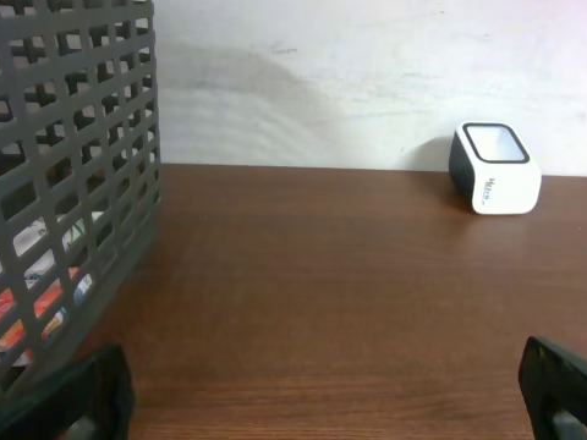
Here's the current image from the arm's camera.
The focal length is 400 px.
### please estimate depth for the point at 399,317
347 mm

### Which is closer to the camera if you compare the point at 513,31 and the point at 515,268?
The point at 515,268

### I want to know how far the point at 144,98 is from the camera.
372 mm

### What distance separates the point at 250,227 from the camera?
477 mm

### Let me know whether the point at 394,175 is farther from the camera than 1300 mm. Answer yes or no.
No

### How far from the camera would you say the point at 502,353 is?
308 mm

### how far is it the point at 250,227 to the point at 394,175
260 mm

